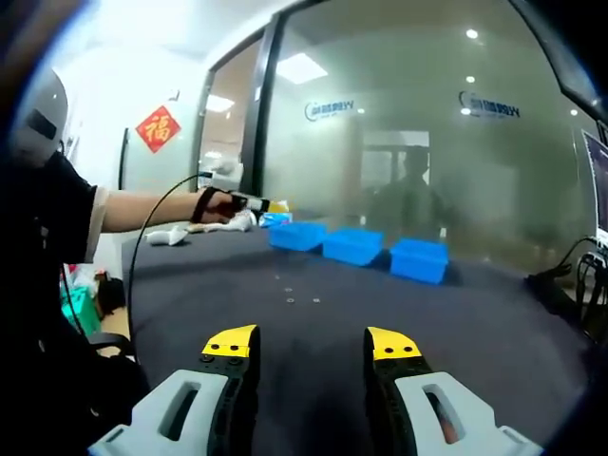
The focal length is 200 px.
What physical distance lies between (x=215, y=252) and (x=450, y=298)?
0.52m

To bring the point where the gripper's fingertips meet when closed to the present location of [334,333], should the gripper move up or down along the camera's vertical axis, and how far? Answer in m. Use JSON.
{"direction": "down", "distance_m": 0.056}

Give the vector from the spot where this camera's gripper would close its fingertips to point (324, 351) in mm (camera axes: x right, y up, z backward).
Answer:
(0, -61, -46)

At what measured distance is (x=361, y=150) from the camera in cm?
67.6

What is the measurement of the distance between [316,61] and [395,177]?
704 millimetres

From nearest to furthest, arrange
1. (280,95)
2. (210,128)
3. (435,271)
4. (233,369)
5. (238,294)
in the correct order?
(233,369) → (238,294) → (435,271) → (280,95) → (210,128)

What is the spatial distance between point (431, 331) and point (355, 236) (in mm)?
400

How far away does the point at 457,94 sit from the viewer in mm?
412

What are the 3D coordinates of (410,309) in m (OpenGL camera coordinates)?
(0.140, -0.108, -0.250)

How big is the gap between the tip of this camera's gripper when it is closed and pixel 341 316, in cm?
12.4

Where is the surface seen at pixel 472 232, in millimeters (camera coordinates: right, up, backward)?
(496, 5, -481)

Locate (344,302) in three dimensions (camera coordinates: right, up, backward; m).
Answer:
(0.045, -0.098, -0.274)

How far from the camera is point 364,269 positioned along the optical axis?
410 millimetres

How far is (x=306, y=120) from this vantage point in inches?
31.49

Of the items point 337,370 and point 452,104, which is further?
point 452,104

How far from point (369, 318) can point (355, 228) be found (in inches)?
20.78

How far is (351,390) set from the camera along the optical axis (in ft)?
0.41

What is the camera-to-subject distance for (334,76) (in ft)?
2.21

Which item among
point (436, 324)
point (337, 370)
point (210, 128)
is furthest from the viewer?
point (210, 128)

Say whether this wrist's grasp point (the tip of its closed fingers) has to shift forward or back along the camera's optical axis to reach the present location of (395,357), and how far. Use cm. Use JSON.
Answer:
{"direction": "back", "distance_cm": 5.8}

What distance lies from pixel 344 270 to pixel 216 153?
1.56 metres

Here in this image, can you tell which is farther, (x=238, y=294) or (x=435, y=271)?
(x=435, y=271)

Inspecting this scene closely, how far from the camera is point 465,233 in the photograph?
19.64 inches

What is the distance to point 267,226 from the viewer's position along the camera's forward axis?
2.746 ft

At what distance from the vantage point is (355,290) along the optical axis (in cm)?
31.4

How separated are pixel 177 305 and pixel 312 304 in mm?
191

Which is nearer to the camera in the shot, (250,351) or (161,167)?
(250,351)
